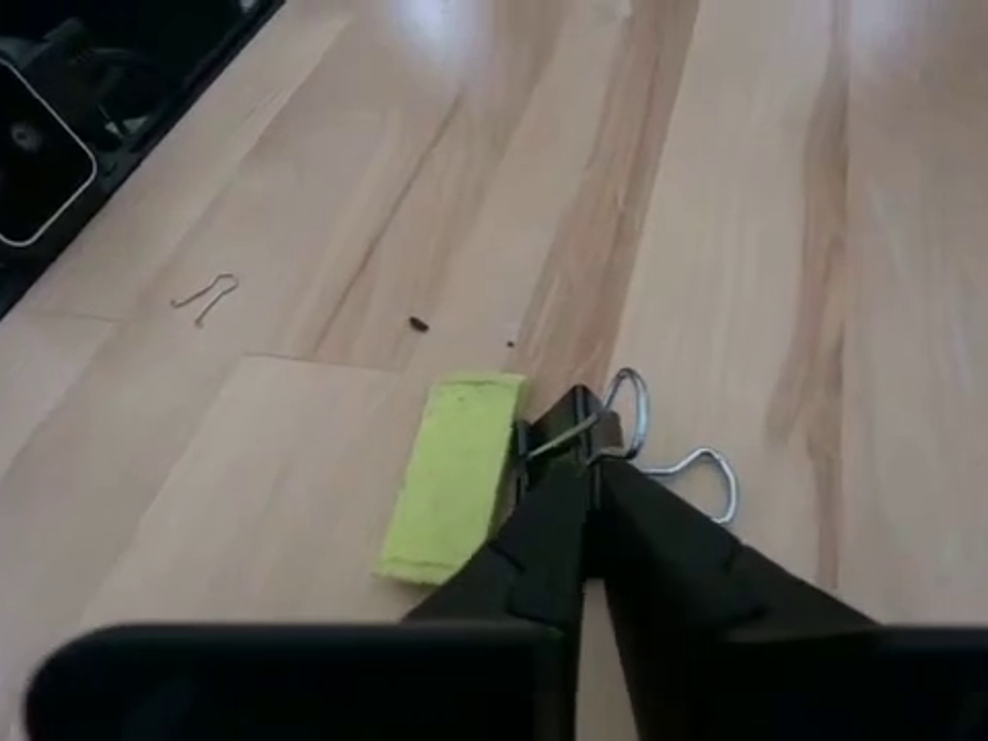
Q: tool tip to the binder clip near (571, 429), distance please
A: about 2.3 centimeters
